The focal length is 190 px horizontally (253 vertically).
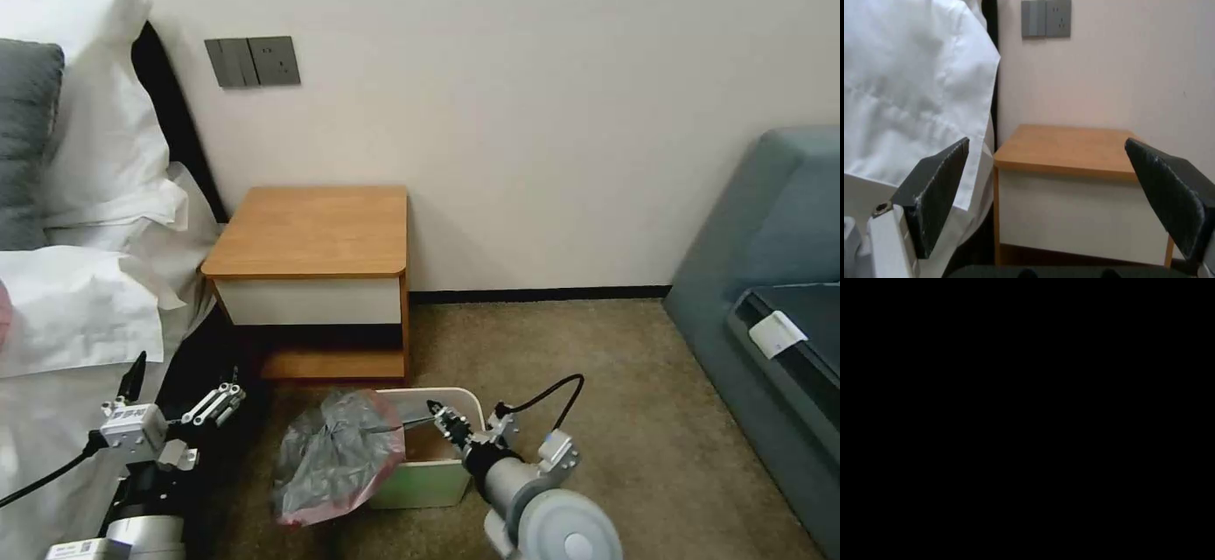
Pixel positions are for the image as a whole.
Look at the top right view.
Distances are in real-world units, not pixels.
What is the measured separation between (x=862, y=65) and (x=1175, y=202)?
198 millimetres

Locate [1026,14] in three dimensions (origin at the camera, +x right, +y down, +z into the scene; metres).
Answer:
(-0.010, -0.320, 0.647)

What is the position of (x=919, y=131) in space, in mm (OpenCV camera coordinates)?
(-87, -4, 147)

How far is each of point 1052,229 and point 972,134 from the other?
1.046 feet

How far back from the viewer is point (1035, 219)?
1.364 feet

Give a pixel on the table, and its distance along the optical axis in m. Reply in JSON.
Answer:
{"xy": [1067, 146], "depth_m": 0.476}

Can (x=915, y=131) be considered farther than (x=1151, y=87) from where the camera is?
No

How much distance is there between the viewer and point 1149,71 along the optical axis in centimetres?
62.6

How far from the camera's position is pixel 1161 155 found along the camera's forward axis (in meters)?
0.094

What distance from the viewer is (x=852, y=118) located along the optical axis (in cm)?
13.0

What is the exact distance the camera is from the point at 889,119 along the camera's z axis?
13.8 cm

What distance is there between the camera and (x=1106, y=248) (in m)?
0.403

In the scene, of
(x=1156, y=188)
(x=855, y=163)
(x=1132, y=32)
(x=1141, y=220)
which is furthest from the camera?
(x=1132, y=32)

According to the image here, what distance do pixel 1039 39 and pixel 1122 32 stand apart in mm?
275

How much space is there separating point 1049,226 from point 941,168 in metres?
0.365

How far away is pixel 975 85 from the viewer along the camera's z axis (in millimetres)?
150

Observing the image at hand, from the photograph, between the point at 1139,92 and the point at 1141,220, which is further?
the point at 1139,92

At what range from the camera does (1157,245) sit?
1.260 ft
